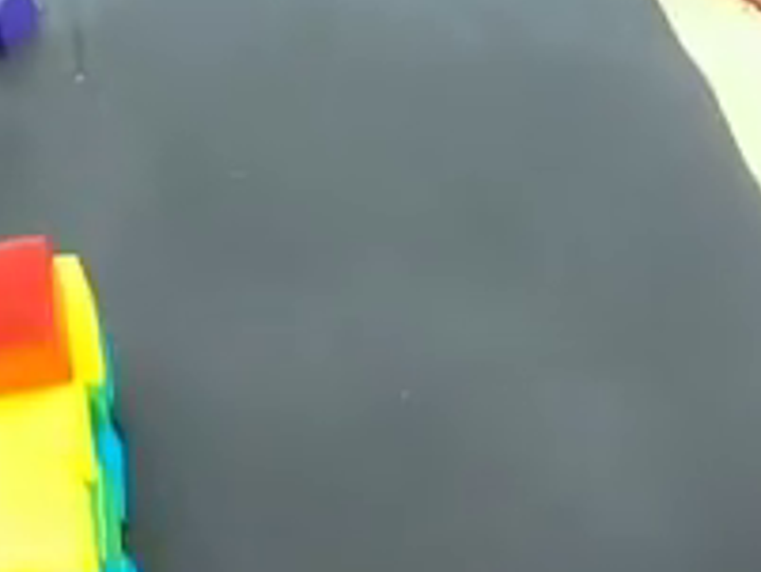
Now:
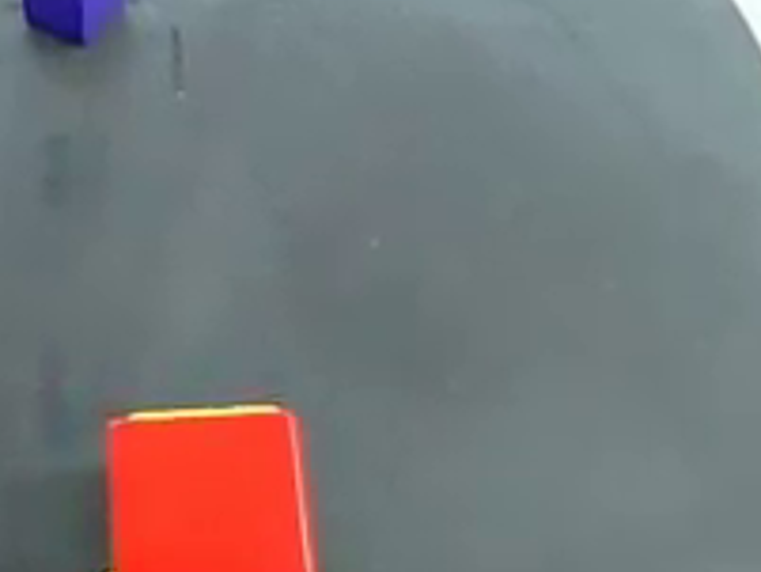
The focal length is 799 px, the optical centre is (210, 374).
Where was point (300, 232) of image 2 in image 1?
[181, 182]
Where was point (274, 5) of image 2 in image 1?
[161, 1]
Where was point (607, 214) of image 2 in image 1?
[464, 128]
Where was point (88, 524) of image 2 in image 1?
hidden
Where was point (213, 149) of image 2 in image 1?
[109, 127]
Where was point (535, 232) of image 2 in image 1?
[392, 153]
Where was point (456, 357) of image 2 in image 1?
[316, 264]
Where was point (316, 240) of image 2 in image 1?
[193, 186]
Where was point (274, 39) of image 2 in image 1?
[161, 30]
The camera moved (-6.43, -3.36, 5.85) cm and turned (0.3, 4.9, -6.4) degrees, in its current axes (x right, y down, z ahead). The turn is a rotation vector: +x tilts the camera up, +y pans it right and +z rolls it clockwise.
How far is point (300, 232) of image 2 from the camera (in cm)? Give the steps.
In image 1: (181, 182)
Lens distortion: small
With the camera's turn undone = (181, 182) rotated by (-0.3, -4.9, 6.4) degrees = (134, 179)
Shift in x = 134 − 300 = -166 px
Pixels from centre = 134 − 210 = -76 px
Depth = (focal length × move right − pixels from centre × move ahead) / shift = (799 × (-6.43) − (-76) × 5.85) / (-166) = (-5137.57 − (-444.6)) / (-166) = -4692.97 / (-166) = 28.3 cm
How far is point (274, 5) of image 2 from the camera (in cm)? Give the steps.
In image 1: (161, 1)
Lens distortion: too large to triangulate
Estimated depth ≈ 32.4 cm
